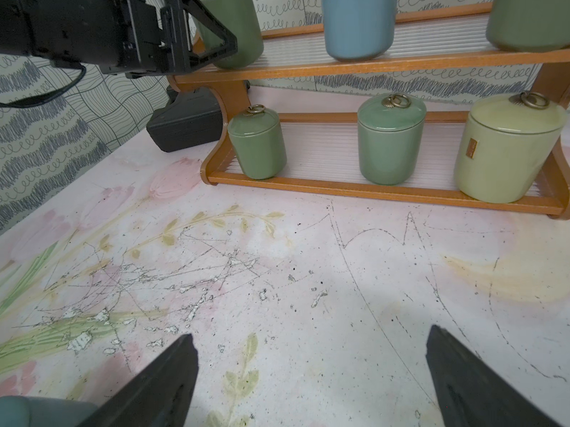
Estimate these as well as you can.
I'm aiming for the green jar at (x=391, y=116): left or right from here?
right

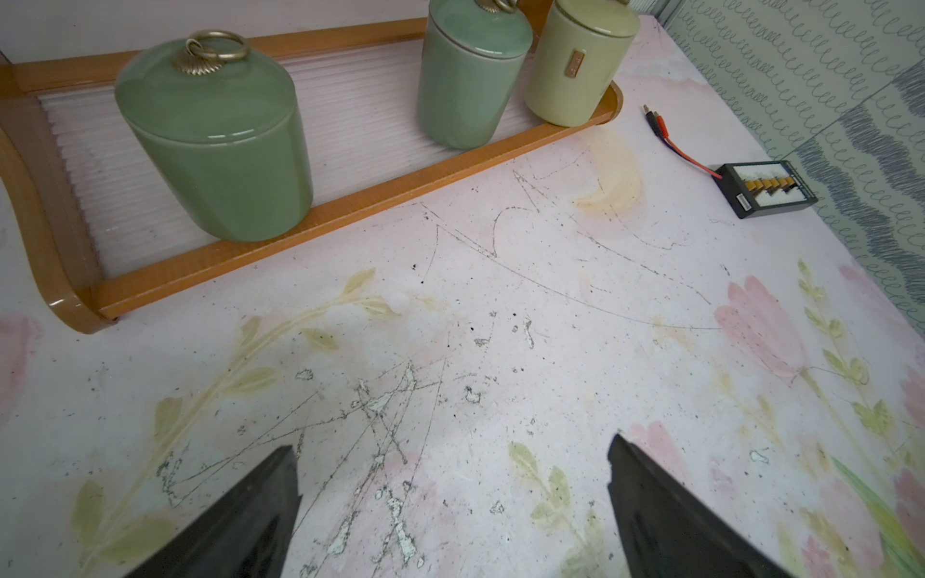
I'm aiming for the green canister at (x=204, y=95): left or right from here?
left

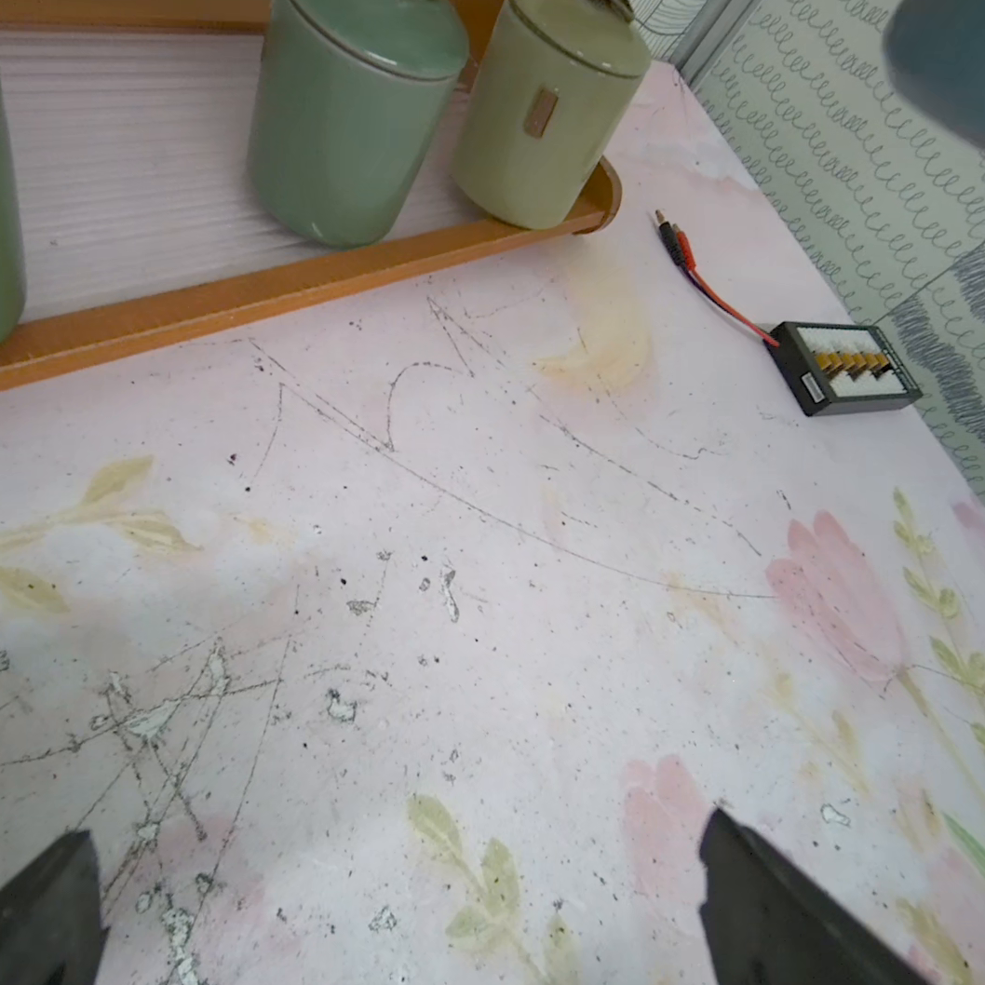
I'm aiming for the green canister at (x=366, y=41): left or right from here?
left

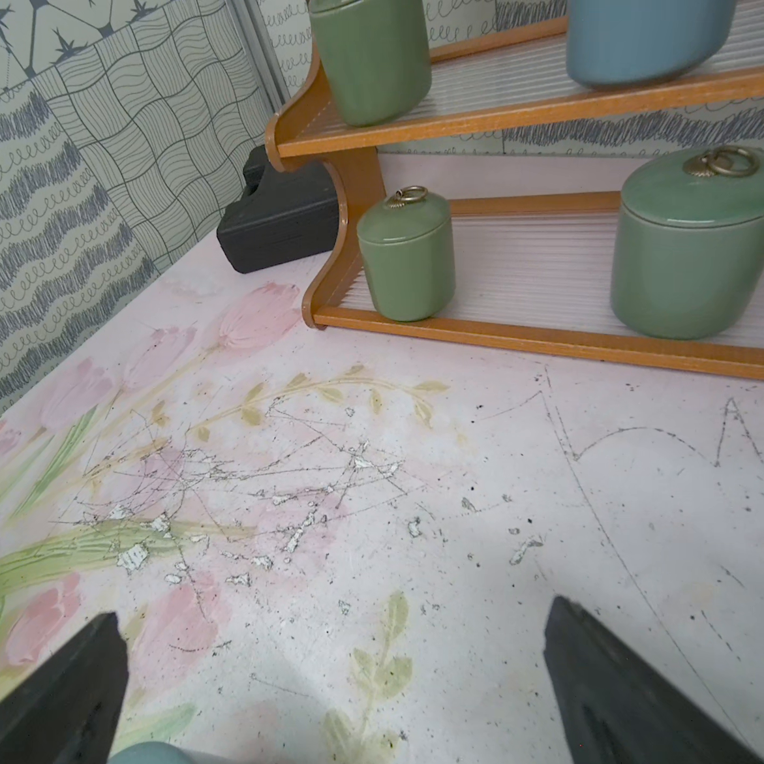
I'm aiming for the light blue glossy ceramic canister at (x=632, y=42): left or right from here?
right

